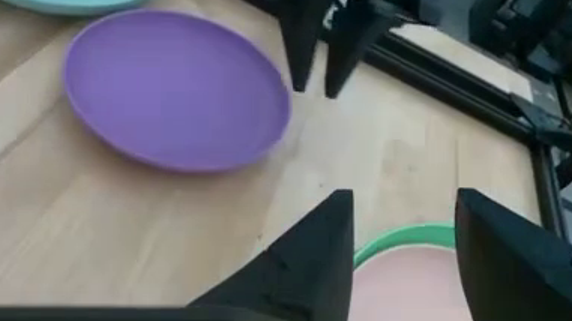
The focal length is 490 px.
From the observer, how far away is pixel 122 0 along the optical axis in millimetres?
468

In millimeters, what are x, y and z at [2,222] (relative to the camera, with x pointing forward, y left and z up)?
(342, 180, -39)

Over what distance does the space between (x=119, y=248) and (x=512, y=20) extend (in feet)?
9.091

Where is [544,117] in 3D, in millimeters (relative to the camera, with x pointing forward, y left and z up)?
(640, -365, 59)

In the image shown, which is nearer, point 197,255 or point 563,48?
point 197,255

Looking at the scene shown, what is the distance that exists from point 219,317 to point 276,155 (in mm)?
423

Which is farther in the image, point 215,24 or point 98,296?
point 215,24

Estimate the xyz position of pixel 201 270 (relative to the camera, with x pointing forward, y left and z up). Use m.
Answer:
(0.367, 0.058, -0.079)

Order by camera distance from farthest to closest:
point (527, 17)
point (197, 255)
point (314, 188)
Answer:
point (527, 17), point (314, 188), point (197, 255)

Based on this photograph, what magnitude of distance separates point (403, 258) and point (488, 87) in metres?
0.371

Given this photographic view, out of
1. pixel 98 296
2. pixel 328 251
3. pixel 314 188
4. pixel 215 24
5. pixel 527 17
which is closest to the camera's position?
pixel 328 251

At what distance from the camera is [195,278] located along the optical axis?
0.361m

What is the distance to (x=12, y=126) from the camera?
387 mm

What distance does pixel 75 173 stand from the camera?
0.380m

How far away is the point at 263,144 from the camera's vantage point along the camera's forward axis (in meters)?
0.441

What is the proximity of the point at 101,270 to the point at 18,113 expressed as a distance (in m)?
0.145

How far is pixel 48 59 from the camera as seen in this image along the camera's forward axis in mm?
438

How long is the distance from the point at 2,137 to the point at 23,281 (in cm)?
11.4

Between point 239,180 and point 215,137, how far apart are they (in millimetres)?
47

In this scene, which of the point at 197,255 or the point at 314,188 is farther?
the point at 314,188

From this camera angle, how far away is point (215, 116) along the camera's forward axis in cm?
46.1

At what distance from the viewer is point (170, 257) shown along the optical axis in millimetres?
364

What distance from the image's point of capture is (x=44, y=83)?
16.58 inches
